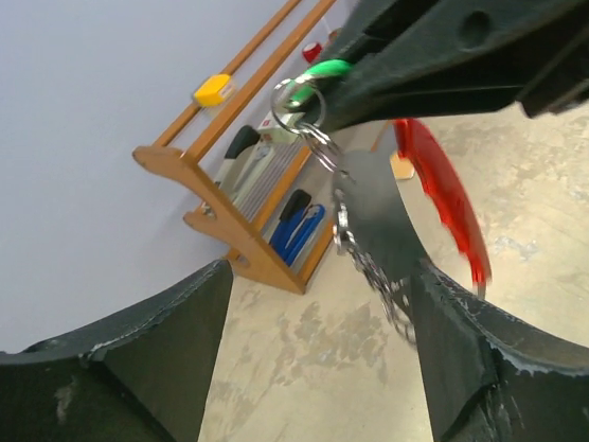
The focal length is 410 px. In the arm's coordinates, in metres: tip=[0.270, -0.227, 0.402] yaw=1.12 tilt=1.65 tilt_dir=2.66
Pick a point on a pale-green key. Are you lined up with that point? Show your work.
Pale-green key: at (334, 67)
Going straight down, the gripper lands: below the image
Error right in the image ≈ 0.032 m
Error up in the image ≈ 0.029 m
Image right, in the arm's axes = (cos(yaw), sin(yaw)) = (cos(1.12), sin(1.12)) = (0.436, 0.900)
Image up, in the arm's axes = (-sin(yaw), cos(yaw)) = (-0.900, 0.436)
Move = error right · image right + error up · image up = 0.032 · (0.436, 0.900) + 0.029 · (-0.900, 0.436) = (-0.012, 0.041) m
Target = tip + move = (0.270, -0.227) + (-0.012, 0.041) = (0.258, -0.186) m
Length of the move = √((-0.012)² + 0.041²) = 0.043 m
Lined up (within 0.02 m)? 0.043 ≥ 0.02, so no
